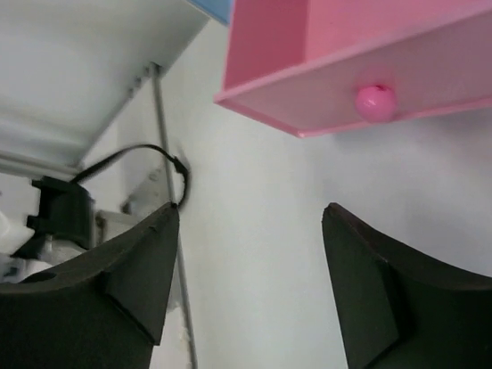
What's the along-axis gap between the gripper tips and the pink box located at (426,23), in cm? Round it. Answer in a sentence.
Moving straight along its axis, the tool tip reaches the level of the pink box located at (426,23) after 3 cm.
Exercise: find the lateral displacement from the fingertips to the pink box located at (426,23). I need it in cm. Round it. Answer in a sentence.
With respect to the gripper tips, the lateral displacement of the pink box located at (426,23) is 6 cm right.
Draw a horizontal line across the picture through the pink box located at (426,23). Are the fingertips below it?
Yes.
